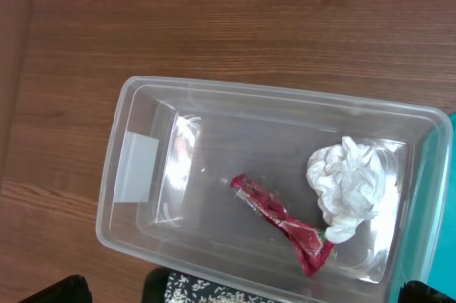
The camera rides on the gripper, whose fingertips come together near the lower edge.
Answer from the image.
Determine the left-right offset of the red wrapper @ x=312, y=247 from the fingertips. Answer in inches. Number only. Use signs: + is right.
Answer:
2.8
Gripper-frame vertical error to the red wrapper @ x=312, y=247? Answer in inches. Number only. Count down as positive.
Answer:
5.9
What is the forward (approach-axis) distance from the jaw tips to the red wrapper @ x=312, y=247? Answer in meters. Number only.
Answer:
0.214
